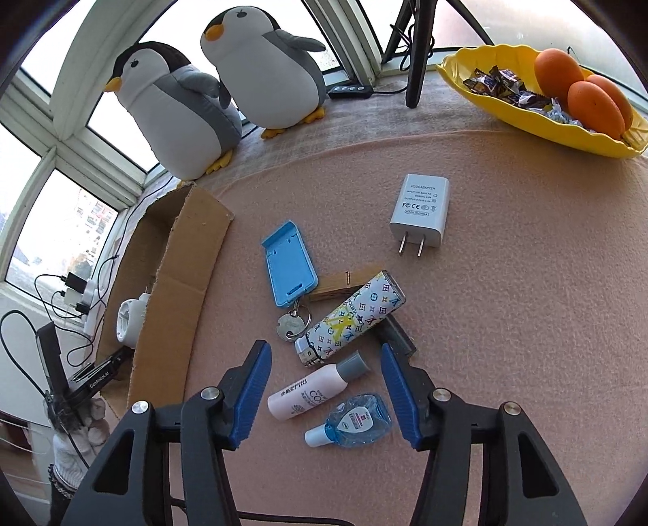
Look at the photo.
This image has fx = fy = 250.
shallower of the spot at (297,399) and the spot at (197,234) ... the spot at (297,399)
range the spot at (322,104) to the spot at (188,475) ... 38.4 cm
dist the spot at (197,234) to the spot at (265,78) ... 21.2 cm
shallower of the spot at (322,104) and the spot at (351,377) ... the spot at (351,377)
